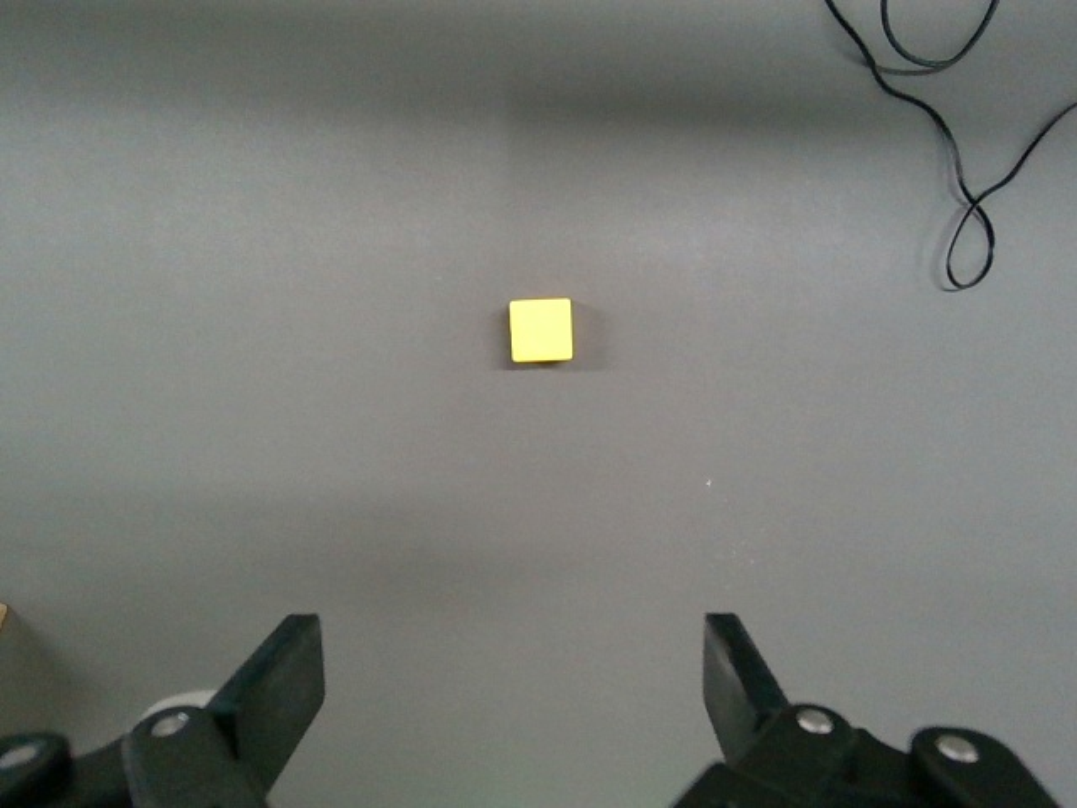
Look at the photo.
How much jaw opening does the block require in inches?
2.1 inches, roughly.

